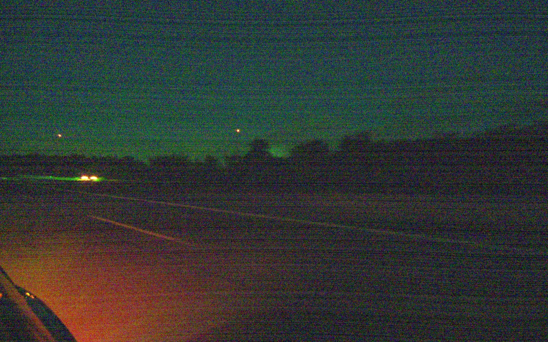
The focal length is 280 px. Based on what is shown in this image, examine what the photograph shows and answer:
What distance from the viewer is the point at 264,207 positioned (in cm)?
1212

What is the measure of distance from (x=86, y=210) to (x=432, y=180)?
28.2 meters

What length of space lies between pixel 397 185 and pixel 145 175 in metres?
56.4

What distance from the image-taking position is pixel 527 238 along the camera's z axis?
242 inches

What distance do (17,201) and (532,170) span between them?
3996 cm

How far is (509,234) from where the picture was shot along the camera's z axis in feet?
21.8

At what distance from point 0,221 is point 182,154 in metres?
57.2

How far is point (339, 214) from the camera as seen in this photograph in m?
9.92

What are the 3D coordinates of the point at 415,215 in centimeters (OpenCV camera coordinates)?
(426, 131, 833)

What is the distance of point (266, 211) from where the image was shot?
36.6ft

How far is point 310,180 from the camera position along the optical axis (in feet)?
121

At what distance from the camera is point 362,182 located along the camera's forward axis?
33.2 metres

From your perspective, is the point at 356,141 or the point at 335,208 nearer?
the point at 335,208

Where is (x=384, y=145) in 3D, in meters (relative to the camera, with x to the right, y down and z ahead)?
(29.00, -6.10, 71.74)

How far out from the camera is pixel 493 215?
7.20 meters

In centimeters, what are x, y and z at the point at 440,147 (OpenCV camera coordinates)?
(3608, -456, 6028)

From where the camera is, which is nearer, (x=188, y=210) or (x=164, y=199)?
(x=188, y=210)

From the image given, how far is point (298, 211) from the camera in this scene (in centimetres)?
1110

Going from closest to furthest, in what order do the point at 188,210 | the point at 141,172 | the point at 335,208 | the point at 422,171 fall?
the point at 335,208, the point at 188,210, the point at 422,171, the point at 141,172

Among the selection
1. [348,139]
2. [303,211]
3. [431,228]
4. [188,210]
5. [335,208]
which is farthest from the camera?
[348,139]

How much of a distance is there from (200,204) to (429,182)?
79.4 ft

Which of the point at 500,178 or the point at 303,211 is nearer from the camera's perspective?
the point at 303,211

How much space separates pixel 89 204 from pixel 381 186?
86.8 ft
